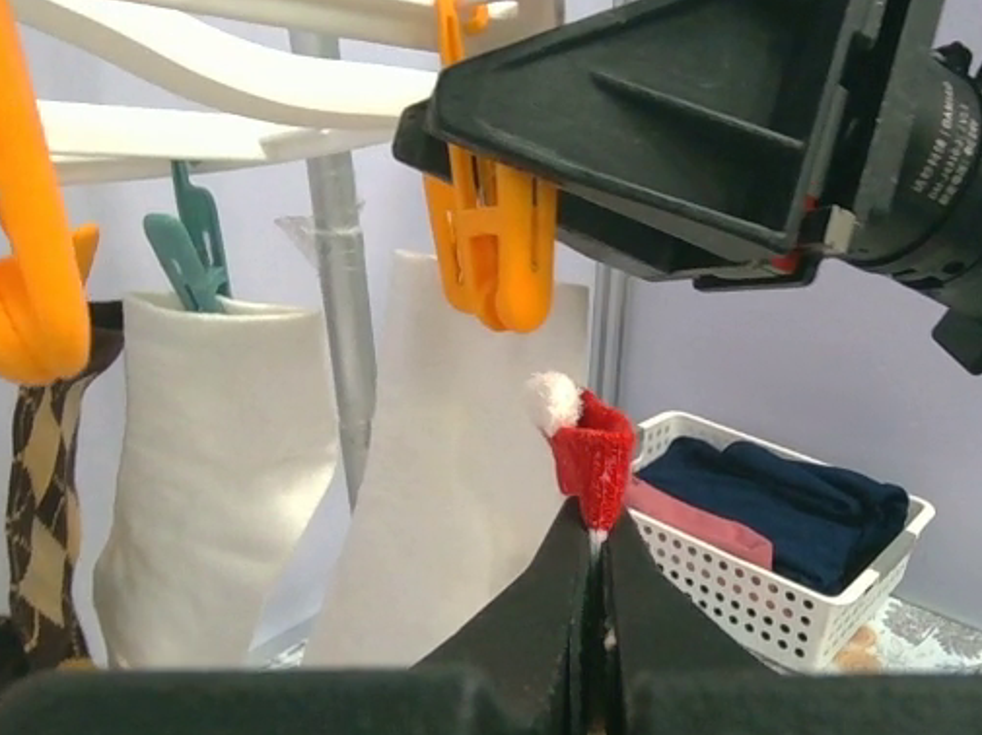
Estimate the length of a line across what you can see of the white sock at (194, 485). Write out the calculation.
Actual size ≈ 8.7 cm
Opposite edges: (118, 477), (319, 500)
Apparent size = √((319 − 118)² + (500 − 477)²) = 202 px
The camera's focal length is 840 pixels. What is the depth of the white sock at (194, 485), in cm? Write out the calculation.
Depth = focal length × actual size / apparent size = 840 × 8.7 / 202 = 36.2 cm
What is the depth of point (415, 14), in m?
0.18
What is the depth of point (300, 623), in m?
0.68
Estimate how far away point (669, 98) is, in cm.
18.1
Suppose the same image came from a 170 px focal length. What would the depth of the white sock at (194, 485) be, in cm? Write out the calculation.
Depth = focal length × actual size / apparent size = 170 × 8.7 / 202 = 7.3 cm
